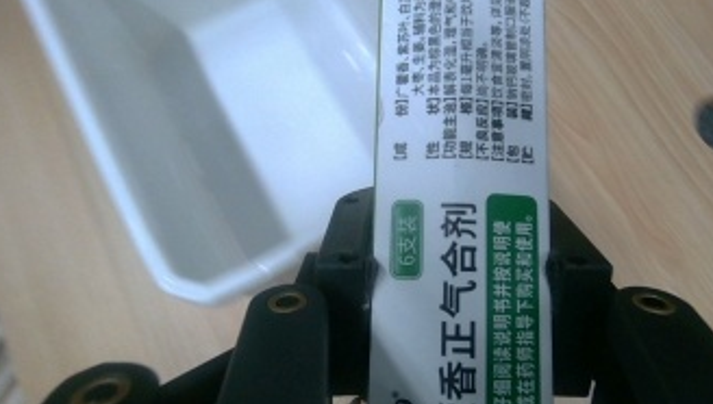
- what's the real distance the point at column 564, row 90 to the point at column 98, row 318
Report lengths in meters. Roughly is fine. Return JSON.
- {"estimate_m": 0.36}
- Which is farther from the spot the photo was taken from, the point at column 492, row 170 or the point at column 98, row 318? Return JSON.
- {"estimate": "point at column 98, row 318"}
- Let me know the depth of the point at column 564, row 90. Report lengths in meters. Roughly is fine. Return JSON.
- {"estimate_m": 0.35}
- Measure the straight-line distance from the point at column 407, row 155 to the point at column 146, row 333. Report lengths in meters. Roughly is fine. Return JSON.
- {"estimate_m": 0.29}
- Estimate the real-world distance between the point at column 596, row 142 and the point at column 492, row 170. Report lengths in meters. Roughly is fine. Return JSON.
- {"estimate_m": 0.30}
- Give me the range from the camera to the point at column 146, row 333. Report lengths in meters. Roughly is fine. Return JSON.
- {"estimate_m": 0.31}
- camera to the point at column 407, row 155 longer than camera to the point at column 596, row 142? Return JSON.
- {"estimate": false}
